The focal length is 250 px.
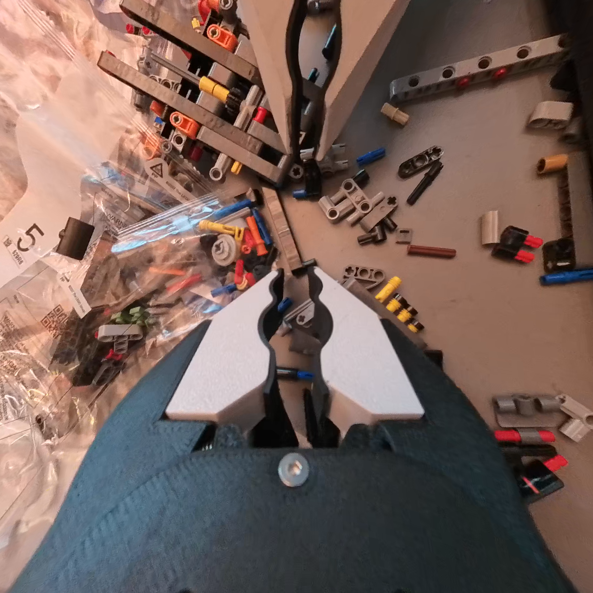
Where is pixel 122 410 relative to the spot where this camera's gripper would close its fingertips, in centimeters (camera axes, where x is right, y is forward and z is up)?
(-4.5, -8.8, -4.5)

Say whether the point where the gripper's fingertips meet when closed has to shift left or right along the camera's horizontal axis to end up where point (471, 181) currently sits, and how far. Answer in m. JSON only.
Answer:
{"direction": "right", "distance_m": 0.093}

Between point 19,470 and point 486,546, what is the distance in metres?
0.302

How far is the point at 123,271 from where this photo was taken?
0.155 metres

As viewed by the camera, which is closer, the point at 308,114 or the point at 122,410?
the point at 122,410

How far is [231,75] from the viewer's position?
0.453ft

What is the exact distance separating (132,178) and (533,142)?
0.217 m

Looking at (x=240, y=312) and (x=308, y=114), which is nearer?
(x=240, y=312)

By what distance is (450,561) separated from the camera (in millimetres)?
39

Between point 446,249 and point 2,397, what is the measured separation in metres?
0.334

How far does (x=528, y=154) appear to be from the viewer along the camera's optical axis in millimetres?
126

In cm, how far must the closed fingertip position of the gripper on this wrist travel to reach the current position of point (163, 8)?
20.6

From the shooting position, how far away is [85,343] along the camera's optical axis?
0.158 metres

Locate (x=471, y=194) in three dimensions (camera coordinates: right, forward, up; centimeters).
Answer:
(9.3, 13.2, 5.4)

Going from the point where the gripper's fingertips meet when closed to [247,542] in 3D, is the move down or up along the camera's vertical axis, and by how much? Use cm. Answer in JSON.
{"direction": "down", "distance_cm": 5.5}

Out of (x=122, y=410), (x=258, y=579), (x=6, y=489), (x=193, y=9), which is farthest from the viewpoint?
(x=6, y=489)

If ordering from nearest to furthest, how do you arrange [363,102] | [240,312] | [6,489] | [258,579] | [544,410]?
[258,579], [240,312], [544,410], [363,102], [6,489]

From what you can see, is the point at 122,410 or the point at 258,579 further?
the point at 122,410

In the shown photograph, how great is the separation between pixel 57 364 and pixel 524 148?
29.6 centimetres

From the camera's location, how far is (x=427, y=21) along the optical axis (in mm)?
138

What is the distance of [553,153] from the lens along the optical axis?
12.3 centimetres

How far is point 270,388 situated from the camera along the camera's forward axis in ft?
0.229

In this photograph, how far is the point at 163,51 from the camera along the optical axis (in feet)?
0.557

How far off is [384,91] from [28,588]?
0.707ft

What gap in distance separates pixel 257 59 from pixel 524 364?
0.608 ft

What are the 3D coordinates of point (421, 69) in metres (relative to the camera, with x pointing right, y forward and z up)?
(0.069, 0.139, 0.127)

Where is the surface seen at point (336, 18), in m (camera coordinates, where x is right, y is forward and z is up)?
(0.014, 0.087, 0.097)
